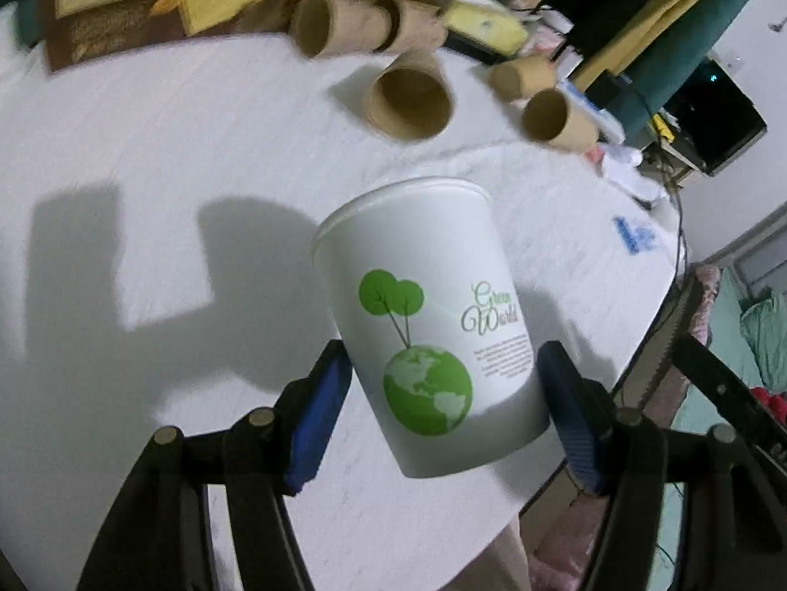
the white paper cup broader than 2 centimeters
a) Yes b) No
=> a
